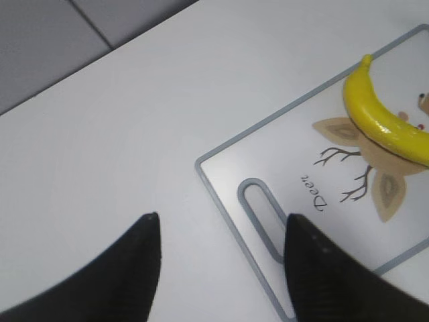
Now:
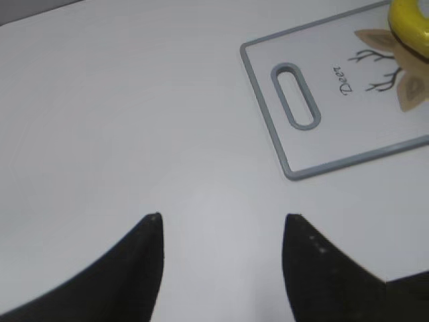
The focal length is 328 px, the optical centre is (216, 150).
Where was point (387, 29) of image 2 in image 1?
[346, 116]
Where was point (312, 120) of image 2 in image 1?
hidden
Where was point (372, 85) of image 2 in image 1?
[345, 194]
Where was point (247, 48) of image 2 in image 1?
[202, 164]
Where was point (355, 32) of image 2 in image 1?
[313, 125]
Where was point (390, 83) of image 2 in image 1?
[363, 188]
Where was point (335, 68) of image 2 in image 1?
[303, 178]
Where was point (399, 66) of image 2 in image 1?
[367, 163]
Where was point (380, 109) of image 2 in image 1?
[359, 222]
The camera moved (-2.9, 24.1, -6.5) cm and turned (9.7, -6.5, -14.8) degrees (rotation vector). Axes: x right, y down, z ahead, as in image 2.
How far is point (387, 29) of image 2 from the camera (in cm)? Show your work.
In image 1: (346, 116)
Lens distortion: small
With the camera's turn undone = (346, 116) rotated by (-9.7, 6.5, 14.8) degrees = (389, 212)
Parallax in y = 212 - 29 = 183 px
Pixels from centre = 212 - 150 = 62 px
Depth = (focal length × move down - pixels from centre × move ahead) / parallax = (328 × 24.1 - 62 × (-6.5)) / 183 = (7904.8 - (-403)) / 183 = 8307.8 / 183 = 45.4 cm
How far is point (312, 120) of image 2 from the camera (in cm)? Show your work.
In image 1: hidden, so can't triangulate
Depth by eye ≈ 42.0 cm
